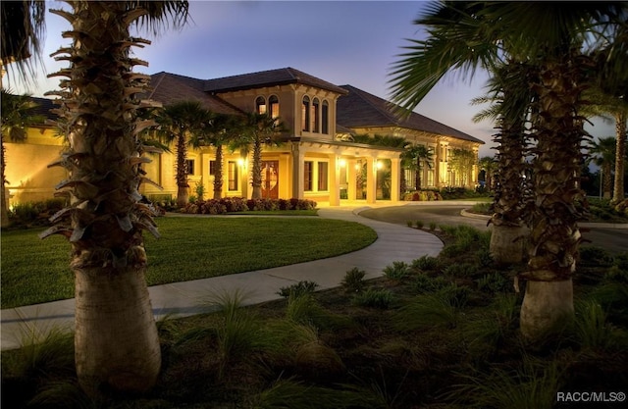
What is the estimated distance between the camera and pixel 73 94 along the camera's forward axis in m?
3.02

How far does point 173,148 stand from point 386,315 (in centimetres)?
2046

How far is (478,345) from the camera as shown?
3.76m

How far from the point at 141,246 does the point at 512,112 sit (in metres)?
5.20

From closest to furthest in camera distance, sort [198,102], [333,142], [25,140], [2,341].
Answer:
[2,341] → [25,140] → [198,102] → [333,142]

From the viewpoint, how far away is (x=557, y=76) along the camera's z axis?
13.1ft

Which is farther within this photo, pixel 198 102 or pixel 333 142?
pixel 333 142

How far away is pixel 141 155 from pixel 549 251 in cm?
336

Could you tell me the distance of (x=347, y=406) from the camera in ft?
9.55

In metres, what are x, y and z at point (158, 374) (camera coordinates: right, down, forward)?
(-1.07, 1.17, 3.16)

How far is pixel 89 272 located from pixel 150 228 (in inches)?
17.7

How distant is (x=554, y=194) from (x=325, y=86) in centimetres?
2335

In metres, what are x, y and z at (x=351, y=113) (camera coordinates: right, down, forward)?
(3.18, -7.69, 38.62)

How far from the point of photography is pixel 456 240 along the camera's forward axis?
1124 centimetres

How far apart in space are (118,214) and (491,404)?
2.61m

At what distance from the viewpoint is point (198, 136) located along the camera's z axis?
69.9ft

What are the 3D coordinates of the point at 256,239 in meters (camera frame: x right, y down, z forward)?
(-1.43, 0.88, 11.42)

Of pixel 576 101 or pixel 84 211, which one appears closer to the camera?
pixel 84 211

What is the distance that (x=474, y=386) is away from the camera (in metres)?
3.19

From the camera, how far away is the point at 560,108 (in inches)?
158

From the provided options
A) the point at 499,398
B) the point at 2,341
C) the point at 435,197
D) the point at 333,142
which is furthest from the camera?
the point at 435,197

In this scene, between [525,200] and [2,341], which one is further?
[525,200]

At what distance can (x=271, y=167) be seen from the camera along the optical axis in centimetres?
2702
